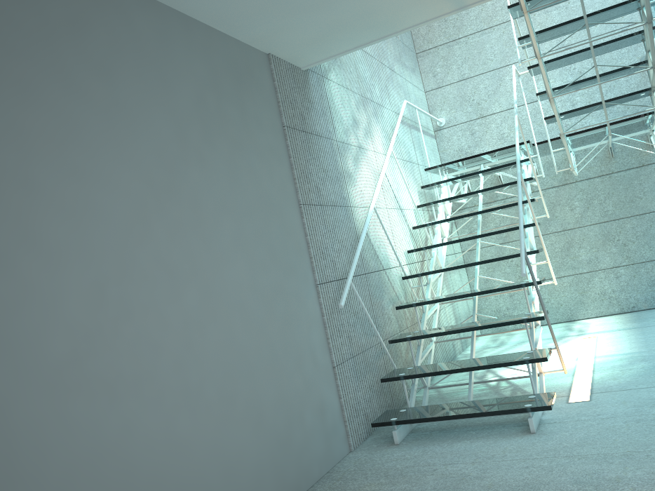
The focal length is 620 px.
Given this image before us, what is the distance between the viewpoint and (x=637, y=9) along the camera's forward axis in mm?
3882

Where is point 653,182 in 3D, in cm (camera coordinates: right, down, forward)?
(279, -54, 532)

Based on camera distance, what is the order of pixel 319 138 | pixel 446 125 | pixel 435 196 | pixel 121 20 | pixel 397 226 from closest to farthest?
pixel 121 20
pixel 319 138
pixel 397 226
pixel 435 196
pixel 446 125

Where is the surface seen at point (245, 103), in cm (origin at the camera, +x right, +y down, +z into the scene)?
(-37, -65, 280)

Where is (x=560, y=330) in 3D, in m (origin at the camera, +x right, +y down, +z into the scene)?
(1.95, 0.71, 5.27)

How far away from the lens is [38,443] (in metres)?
1.52

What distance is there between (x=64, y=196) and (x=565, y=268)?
192 inches

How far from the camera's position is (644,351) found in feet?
12.6

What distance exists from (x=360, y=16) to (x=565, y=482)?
2127 mm

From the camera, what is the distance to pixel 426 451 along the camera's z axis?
277 cm

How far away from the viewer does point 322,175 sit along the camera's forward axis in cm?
339

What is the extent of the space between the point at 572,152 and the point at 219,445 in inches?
168

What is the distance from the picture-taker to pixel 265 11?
2634 mm

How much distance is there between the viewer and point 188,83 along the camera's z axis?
242 cm

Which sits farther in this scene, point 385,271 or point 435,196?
point 435,196

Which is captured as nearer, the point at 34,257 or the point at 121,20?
the point at 34,257

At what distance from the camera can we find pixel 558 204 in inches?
222

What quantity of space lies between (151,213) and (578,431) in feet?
6.31

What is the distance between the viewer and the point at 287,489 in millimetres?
2456

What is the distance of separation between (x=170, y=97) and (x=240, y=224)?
22.8 inches

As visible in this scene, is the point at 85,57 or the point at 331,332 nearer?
the point at 85,57

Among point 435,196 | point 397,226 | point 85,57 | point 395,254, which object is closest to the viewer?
point 85,57

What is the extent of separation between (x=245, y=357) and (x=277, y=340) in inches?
10.3
